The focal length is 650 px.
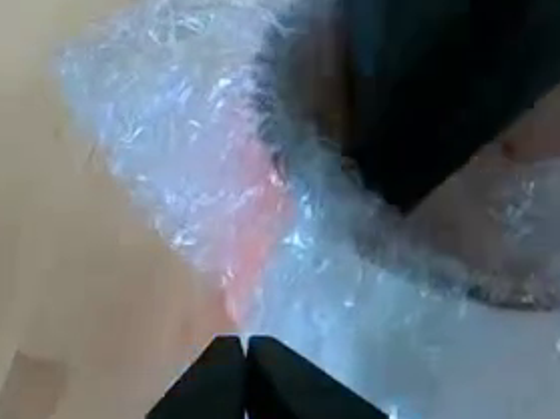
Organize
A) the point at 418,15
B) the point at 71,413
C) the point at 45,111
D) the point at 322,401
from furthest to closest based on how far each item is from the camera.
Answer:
the point at 45,111
the point at 71,413
the point at 418,15
the point at 322,401

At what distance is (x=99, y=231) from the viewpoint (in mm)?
217

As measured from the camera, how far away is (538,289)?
0.12 m

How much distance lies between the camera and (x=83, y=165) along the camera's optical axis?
0.752 ft

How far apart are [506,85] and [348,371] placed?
57 millimetres

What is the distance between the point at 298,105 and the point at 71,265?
0.12m

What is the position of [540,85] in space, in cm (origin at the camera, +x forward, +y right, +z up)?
(11.8, 4.3, 2.1)

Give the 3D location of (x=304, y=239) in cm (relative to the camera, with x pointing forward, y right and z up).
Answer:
(12.0, 0.4, -0.6)

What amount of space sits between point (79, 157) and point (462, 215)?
0.15 m

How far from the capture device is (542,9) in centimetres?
10.8

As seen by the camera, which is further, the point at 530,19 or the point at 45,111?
the point at 45,111

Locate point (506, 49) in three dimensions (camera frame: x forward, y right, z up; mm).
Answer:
(114, 36, 26)

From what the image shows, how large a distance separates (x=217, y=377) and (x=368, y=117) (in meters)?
0.06

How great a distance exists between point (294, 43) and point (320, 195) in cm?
3.2

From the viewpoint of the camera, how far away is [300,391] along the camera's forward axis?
3.24 inches

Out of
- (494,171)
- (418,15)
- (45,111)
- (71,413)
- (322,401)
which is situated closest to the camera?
(322,401)

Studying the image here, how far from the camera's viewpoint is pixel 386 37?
111 mm

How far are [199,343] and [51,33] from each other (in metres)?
0.14

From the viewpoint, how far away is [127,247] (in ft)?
0.71

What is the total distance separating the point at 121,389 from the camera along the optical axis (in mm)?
190

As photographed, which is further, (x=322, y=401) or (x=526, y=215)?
(x=526, y=215)

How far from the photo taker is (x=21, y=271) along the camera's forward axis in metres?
0.20

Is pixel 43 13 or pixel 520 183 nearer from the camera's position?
pixel 520 183
